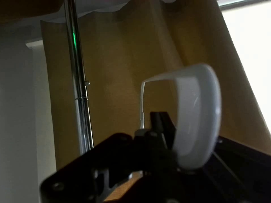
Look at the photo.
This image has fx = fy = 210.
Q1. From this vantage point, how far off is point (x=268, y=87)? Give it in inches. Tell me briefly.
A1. Point (x=268, y=87) lies at roughly 40.6 in from the camera.

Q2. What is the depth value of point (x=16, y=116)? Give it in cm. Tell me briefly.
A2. In this image, the depth of point (x=16, y=116) is roughly 106.9 cm.

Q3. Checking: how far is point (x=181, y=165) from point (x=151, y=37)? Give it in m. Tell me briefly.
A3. distance from point (x=181, y=165) to point (x=151, y=37) is roughly 0.978 m

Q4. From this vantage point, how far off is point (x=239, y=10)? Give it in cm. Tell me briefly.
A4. Point (x=239, y=10) has a depth from the camera of 117.7 cm.

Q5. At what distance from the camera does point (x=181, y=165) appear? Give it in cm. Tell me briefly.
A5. The camera sees point (x=181, y=165) at a depth of 11.5 cm.

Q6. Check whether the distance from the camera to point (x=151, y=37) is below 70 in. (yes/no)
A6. yes

